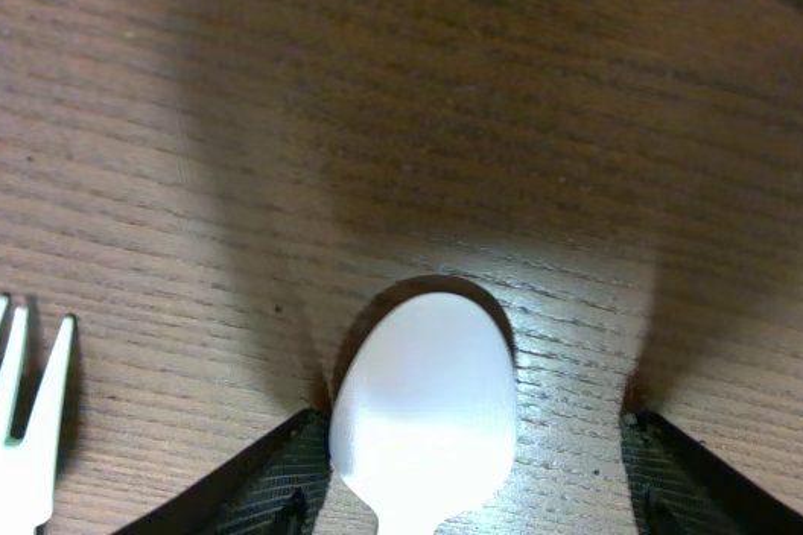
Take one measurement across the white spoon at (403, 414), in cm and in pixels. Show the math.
Physical span: about 3.2 cm
Endpoints: (333, 414), (516, 414)
Apparent span = 516 - 333 = 183 px
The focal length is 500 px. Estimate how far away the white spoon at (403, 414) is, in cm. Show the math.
Depth = focal length * physical span / apparent span = 500 * 3.2 / 183 = 8.7 cm
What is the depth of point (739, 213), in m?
0.076
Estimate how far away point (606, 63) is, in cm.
6.5
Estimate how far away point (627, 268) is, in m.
0.080
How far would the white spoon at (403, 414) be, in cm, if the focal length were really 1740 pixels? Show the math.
Depth = focal length * physical span / apparent span = 1740 * 3.2 / 183 = 30.4 cm
